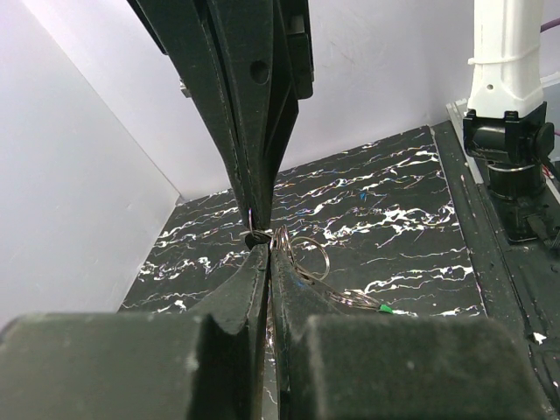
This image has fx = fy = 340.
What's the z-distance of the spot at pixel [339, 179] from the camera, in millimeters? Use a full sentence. From where the picture was taken, the spot at pixel [339, 179] is about 721mm away.
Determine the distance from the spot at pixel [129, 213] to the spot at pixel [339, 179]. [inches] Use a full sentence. Taking depth into account, the spot at pixel [129, 213] and the spot at pixel [339, 179] are 21in apart.
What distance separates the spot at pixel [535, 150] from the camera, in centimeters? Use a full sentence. The depth of the spot at pixel [535, 150] is 41cm.
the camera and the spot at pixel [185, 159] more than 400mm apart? yes
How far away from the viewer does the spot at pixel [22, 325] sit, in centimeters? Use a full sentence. Relative to the camera, the spot at pixel [22, 325] sits at a depth of 3cm.
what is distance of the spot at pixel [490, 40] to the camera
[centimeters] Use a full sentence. The spot at pixel [490, 40] sits 36cm from the camera.
